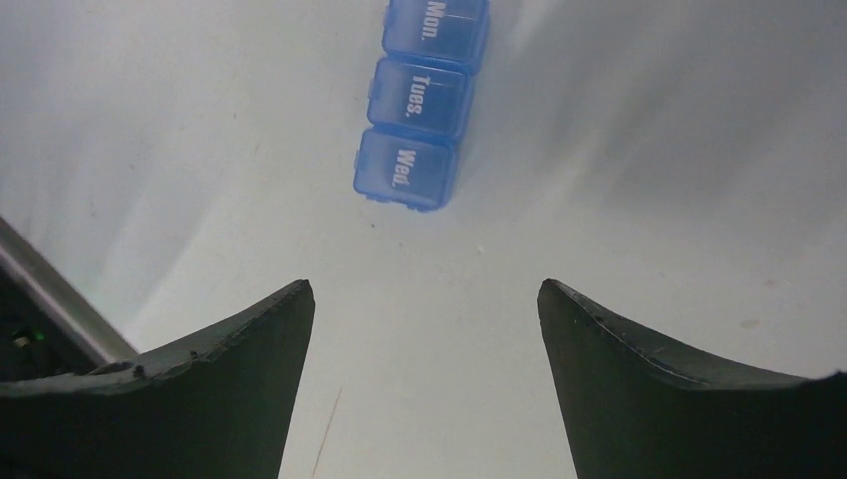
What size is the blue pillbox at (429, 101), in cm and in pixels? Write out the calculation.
Physical span ~ 4.0 cm
Edge pixels: (370, 89), (469, 110)
Apparent span = sqrt((469 - 370)**2 + (110 - 89)**2) = 101 px
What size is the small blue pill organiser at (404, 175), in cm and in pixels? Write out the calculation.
Physical span ~ 4.0 cm
Edge pixels: (356, 161), (453, 180)
Apparent span = sqrt((453 - 356)**2 + (180 - 161)**2) = 99 px
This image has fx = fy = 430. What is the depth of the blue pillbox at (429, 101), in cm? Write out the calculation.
Distance = focal length * physical span / apparent span = 430 * 4.0 / 101 = 17.0 cm
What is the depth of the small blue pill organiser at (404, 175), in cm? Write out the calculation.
Distance = focal length * physical span / apparent span = 430 * 4.0 / 99 = 17.4 cm
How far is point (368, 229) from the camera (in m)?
0.202
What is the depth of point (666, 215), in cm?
17.2
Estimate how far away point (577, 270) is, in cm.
18.2
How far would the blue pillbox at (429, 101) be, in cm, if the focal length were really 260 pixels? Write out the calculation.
Distance = focal length * physical span / apparent span = 260 * 4.0 / 101 = 10.3 cm
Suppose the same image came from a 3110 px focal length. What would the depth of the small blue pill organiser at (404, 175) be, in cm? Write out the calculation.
Distance = focal length * physical span / apparent span = 3110 * 4.0 / 99 = 125.7 cm
